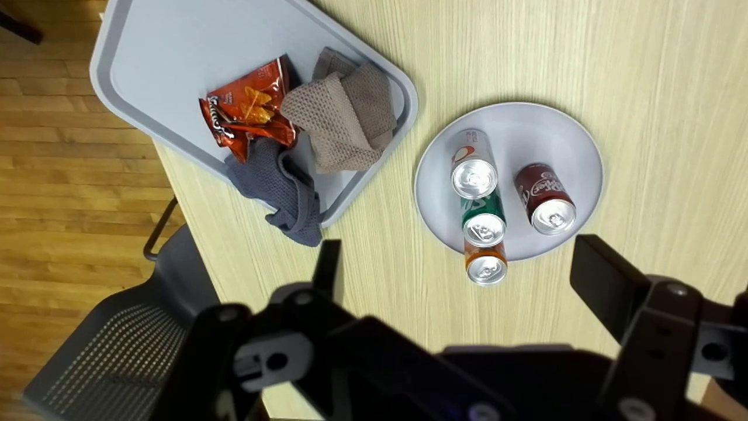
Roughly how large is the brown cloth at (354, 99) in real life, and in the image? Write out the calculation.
Actual size ≈ 13.1 cm
Opposite edges: (313, 150), (378, 70)
Size in the image = √((378 - 313)² + (150 - 70)²) = 103 px
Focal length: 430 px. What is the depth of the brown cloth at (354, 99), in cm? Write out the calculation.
Distance = focal length × actual size / size in the image = 430 × 13.1 / 103 = 54.7 cm
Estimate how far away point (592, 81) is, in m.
0.544
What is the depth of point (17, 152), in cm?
161.1
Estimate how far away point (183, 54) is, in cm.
58.9
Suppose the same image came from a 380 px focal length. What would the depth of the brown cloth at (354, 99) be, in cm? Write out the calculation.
Distance = focal length × actual size / size in the image = 380 × 13.1 / 103 = 48.3 cm
